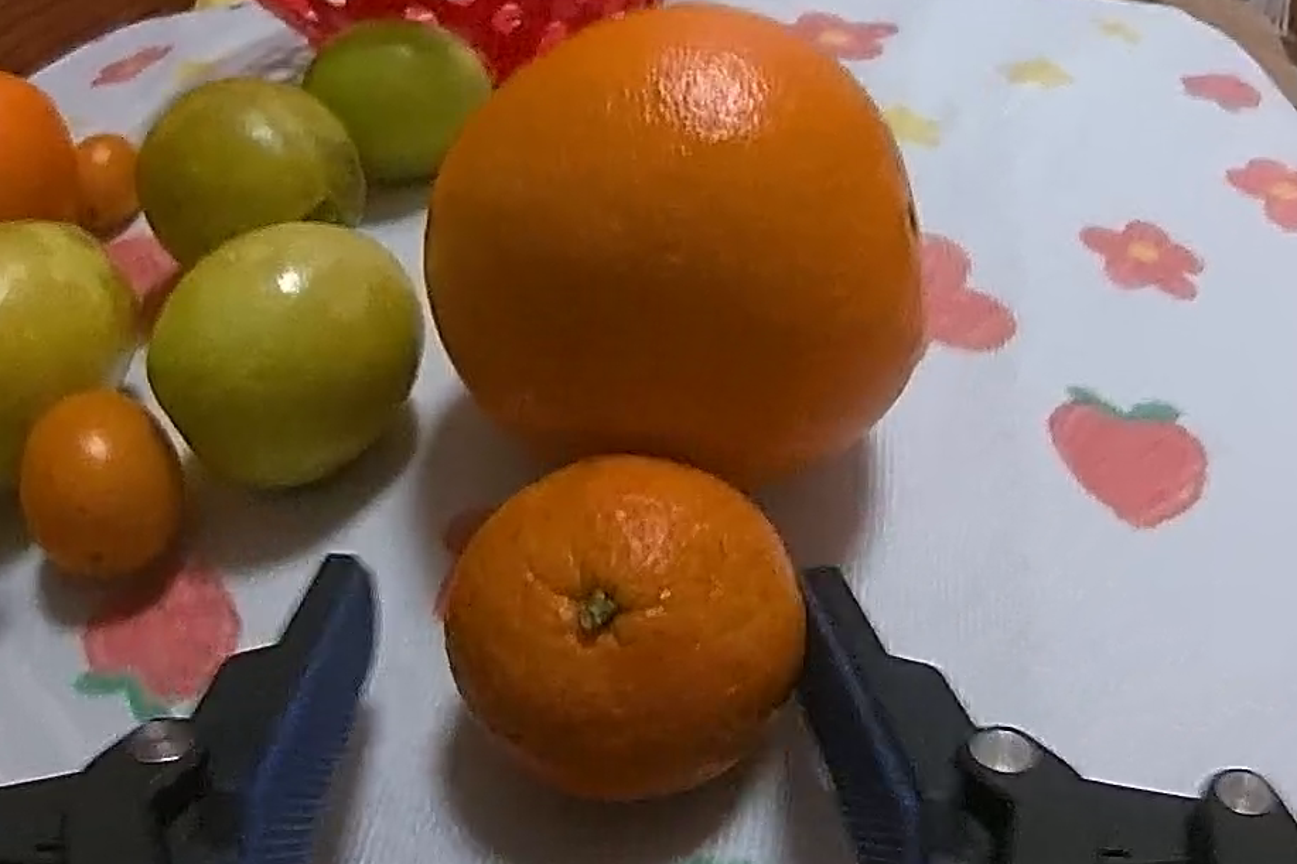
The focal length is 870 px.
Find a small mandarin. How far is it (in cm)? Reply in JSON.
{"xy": [625, 628], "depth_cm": 9.1}
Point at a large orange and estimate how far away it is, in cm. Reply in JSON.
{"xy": [675, 246], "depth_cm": 10.7}
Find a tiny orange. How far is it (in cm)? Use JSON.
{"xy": [102, 482], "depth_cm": 13.8}
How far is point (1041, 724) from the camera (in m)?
0.109
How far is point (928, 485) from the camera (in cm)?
14.8
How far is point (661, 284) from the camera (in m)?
0.108
